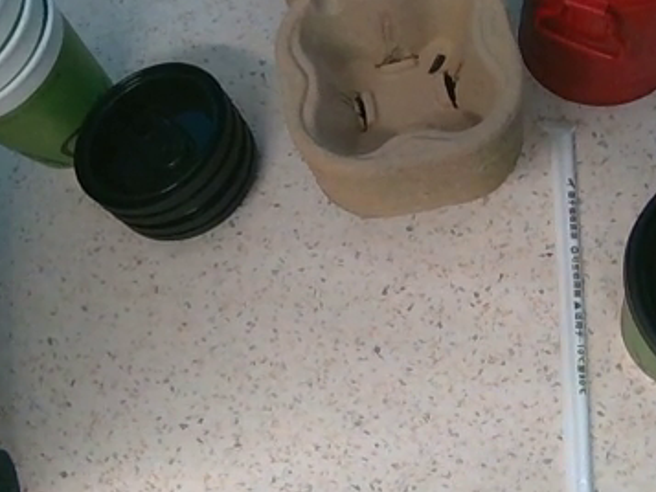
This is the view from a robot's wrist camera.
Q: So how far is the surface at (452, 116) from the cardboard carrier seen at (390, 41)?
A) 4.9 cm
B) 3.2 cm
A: A
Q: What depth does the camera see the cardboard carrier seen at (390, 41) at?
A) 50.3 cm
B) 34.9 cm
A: B
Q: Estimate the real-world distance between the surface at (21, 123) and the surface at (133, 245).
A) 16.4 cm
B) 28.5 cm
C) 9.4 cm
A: C
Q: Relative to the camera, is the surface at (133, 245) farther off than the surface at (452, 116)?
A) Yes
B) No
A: A
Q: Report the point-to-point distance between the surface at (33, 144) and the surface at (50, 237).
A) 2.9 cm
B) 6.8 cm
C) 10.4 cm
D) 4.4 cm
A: B
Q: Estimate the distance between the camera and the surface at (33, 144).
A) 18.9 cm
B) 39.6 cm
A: B
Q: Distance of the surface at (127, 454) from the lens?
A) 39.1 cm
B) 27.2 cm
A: A
